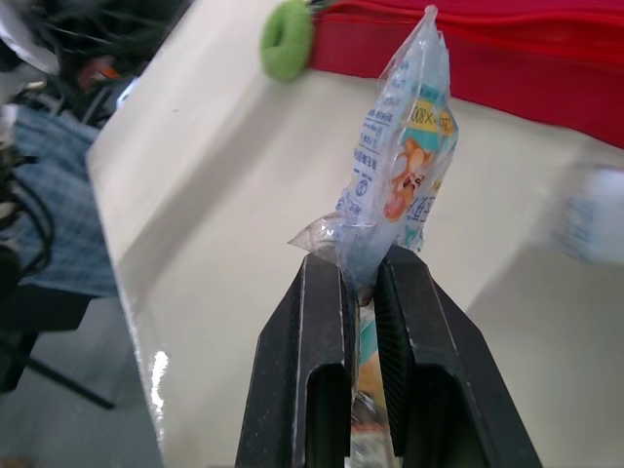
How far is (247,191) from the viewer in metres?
0.291

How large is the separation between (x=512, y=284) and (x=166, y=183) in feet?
1.095

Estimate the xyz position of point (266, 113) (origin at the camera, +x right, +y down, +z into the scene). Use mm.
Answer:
(-41, -102, 317)

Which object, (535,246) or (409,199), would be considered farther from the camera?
(535,246)

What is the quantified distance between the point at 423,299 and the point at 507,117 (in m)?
0.146

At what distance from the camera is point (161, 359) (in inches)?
10.86

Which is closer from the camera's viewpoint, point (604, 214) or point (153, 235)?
point (604, 214)

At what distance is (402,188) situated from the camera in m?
0.078

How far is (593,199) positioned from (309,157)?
16.7 centimetres

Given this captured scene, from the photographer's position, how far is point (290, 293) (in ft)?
0.238

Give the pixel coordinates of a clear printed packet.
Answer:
[404,156]

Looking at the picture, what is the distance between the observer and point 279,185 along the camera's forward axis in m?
0.269

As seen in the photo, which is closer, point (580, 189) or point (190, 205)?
point (580, 189)

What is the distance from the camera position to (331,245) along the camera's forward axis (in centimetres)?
8.0

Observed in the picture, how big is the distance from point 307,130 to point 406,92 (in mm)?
206

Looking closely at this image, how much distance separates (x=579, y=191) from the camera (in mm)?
145

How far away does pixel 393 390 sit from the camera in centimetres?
6.7

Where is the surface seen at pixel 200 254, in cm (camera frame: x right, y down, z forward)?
(-9.0, 1.5, 29.6)
